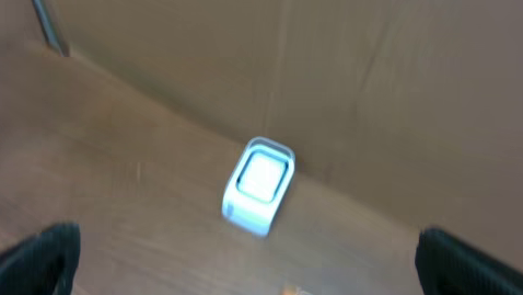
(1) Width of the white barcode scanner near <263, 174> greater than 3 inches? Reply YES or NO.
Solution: YES
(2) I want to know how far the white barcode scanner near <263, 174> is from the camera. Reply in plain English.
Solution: The distance from the camera to the white barcode scanner near <263, 174> is 23.7 inches.
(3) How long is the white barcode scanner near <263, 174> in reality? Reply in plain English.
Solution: Measured along its longest side, the white barcode scanner near <263, 174> is about 6.2 inches.
